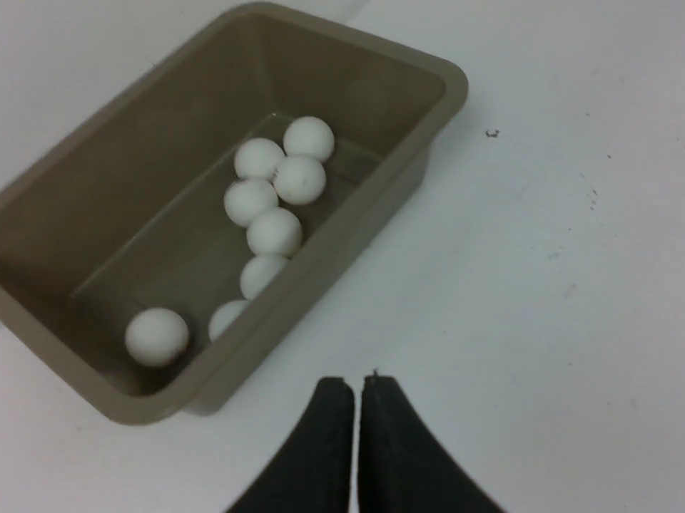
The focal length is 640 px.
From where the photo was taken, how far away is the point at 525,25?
61.4cm

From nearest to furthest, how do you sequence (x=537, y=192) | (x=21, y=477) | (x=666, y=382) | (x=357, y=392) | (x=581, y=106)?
(x=357, y=392) < (x=666, y=382) < (x=21, y=477) < (x=537, y=192) < (x=581, y=106)

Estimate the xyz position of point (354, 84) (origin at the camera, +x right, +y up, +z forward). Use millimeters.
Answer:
(9, 127, 477)

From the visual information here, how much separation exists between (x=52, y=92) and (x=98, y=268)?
0.429 feet

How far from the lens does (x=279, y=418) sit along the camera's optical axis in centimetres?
40.8

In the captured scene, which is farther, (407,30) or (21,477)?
(407,30)

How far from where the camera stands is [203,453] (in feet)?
1.322

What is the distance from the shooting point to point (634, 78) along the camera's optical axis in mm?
543

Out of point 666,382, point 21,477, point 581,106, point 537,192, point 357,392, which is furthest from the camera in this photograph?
point 581,106

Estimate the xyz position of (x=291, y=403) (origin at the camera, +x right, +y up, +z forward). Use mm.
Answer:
(-33, -95, 413)

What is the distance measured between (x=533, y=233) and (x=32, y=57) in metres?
0.352

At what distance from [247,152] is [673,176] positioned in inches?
12.45

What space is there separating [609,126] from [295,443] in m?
0.494

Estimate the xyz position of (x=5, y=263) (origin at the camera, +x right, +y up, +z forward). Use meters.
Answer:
(-0.223, -0.005, 0.428)

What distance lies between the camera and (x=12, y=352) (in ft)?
1.585

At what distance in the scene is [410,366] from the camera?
41.4cm

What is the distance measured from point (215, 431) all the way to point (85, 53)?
26.4 cm

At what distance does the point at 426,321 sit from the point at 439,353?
0.085ft

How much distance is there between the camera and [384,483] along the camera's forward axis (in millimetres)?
81

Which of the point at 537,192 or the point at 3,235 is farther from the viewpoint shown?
the point at 537,192

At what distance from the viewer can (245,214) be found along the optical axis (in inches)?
19.00

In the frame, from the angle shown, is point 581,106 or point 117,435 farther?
point 581,106

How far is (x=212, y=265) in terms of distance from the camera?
0.498 meters
